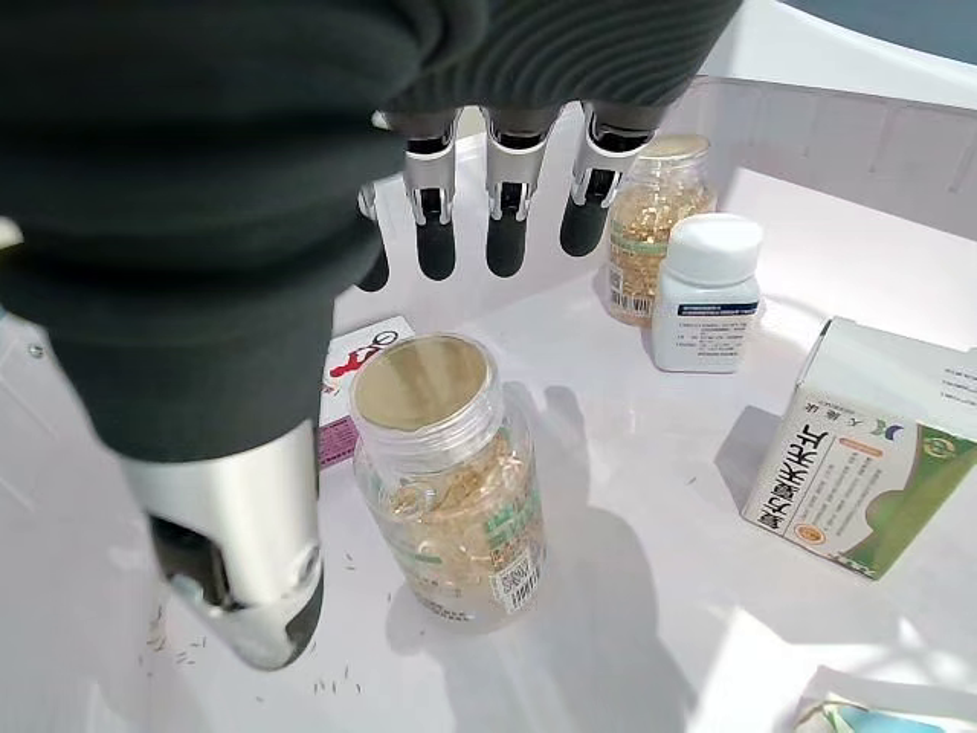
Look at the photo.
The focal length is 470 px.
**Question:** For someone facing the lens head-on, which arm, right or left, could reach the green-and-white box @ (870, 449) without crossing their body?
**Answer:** left

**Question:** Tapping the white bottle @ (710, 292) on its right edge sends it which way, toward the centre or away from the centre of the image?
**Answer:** toward the centre

